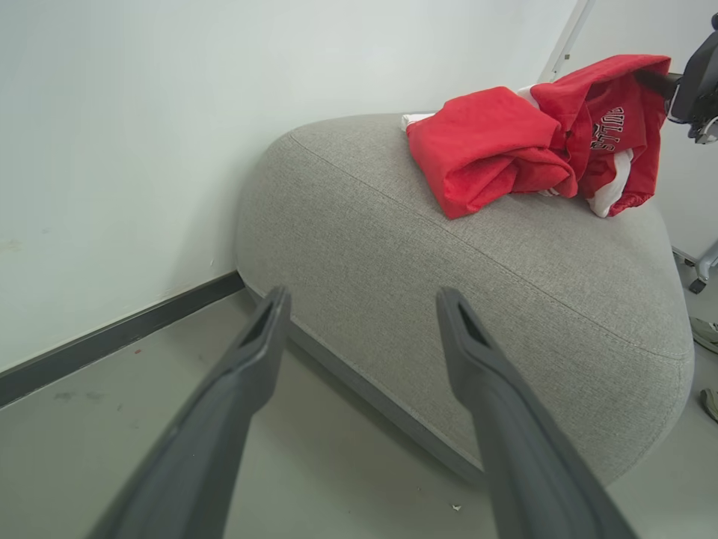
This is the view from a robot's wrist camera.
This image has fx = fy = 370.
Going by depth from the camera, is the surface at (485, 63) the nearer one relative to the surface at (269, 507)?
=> No
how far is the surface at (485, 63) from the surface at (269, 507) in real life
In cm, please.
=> 110.2 cm
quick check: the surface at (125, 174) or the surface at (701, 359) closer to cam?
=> The surface at (125, 174)
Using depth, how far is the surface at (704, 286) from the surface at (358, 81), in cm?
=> 160.4 cm
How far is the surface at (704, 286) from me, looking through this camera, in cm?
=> 137.0 cm
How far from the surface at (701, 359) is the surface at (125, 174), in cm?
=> 144.5 cm
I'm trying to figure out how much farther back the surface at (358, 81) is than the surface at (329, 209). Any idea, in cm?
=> 20.6 cm
